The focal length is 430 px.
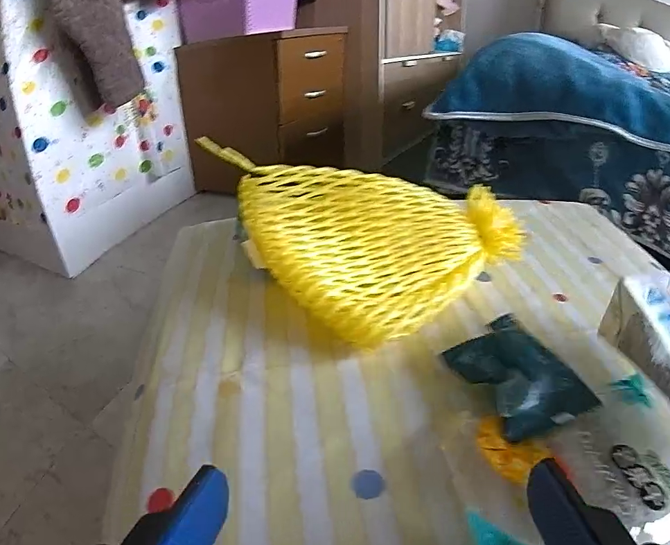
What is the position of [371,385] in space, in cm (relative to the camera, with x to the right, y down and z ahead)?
(1.8, 5.8, 21.5)

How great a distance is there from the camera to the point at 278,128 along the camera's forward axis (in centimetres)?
127.7

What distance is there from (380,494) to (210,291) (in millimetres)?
193

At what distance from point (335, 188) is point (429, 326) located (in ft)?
0.355

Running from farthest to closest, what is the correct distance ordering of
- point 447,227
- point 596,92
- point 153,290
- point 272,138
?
point 272,138 > point 153,290 > point 596,92 > point 447,227

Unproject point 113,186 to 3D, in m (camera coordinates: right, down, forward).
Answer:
(-0.710, -0.304, 1.233)

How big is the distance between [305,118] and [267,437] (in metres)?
1.297

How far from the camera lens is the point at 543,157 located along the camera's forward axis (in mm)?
523

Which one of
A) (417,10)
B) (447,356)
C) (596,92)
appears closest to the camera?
(447,356)

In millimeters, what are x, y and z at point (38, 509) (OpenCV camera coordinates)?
(-555, 382, 544)

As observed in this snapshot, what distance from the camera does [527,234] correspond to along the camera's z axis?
0.358 meters

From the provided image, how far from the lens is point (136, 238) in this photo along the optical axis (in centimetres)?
132.8

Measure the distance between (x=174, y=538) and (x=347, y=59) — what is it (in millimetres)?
1587

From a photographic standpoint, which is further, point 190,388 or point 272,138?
point 272,138

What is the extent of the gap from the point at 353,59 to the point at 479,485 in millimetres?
1524

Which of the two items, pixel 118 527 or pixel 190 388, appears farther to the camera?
pixel 190 388

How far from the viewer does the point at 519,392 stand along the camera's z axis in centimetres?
17.5

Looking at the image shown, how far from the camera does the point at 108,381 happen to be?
2.639 feet

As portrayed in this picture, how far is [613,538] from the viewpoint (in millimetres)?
58

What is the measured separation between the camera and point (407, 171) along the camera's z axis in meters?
1.554

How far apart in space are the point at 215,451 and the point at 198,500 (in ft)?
0.343

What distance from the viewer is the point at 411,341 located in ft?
0.793
